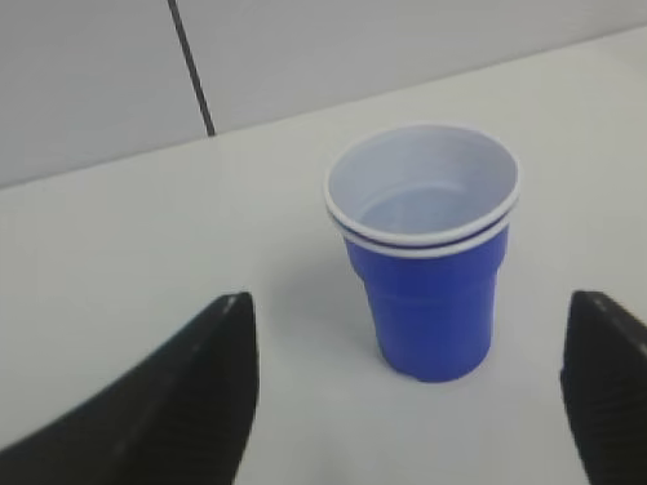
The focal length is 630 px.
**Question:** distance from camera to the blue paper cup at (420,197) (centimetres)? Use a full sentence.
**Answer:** From the lens, the blue paper cup at (420,197) is about 27.0 cm away.

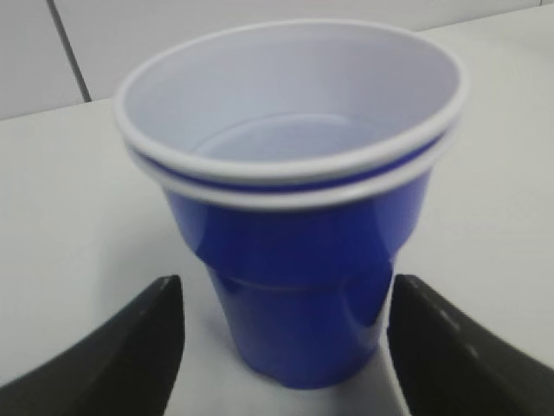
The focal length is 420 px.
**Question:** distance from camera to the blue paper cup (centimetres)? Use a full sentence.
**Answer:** From the lens, the blue paper cup is about 13.2 cm away.

